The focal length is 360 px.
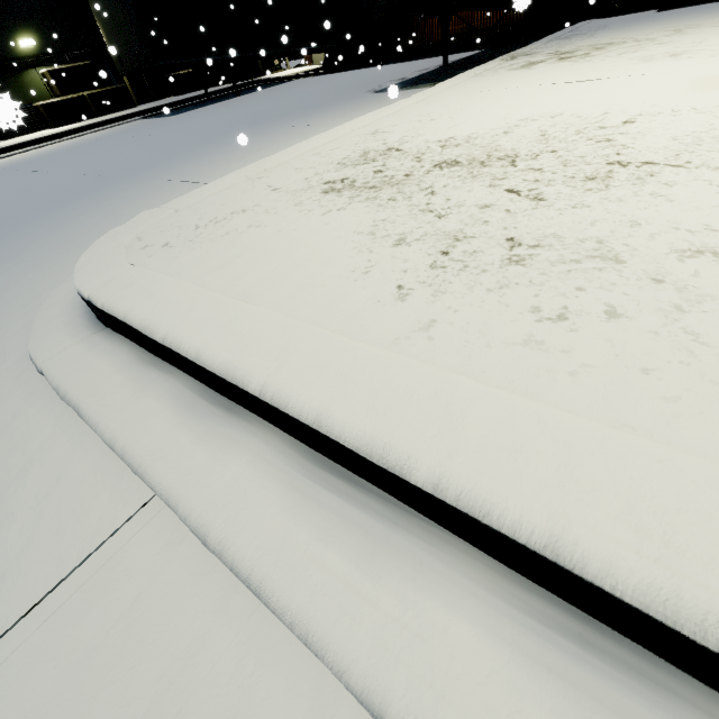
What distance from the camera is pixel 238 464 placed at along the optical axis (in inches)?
48.8

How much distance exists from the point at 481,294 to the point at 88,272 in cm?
234

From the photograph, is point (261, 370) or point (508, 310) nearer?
point (261, 370)

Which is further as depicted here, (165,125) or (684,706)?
(165,125)

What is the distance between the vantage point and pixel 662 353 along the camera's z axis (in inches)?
41.3

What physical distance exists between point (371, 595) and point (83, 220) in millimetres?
5264

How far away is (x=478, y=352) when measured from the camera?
119 cm

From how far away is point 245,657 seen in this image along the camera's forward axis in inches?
35.2

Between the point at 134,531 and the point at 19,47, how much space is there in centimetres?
2383

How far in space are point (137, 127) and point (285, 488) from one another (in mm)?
16080

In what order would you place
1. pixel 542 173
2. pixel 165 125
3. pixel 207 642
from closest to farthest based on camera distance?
pixel 207 642 → pixel 542 173 → pixel 165 125

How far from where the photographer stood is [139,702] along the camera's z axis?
864 mm

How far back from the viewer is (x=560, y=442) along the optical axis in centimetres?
86

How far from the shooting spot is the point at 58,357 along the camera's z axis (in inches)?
76.9

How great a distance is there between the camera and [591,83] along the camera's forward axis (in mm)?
3961

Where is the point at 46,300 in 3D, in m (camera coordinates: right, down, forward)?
(-2.24, -0.42, 2.57)

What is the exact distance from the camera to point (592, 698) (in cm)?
70

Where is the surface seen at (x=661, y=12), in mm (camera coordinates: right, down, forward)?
(7440, -8549, 8867)

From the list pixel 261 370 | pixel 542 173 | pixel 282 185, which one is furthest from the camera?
pixel 282 185

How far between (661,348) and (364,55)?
25843 mm

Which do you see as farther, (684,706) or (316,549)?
(316,549)

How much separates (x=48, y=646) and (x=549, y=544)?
4.37 feet

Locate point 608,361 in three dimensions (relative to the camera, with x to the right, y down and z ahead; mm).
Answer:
(742, 5, 1071)
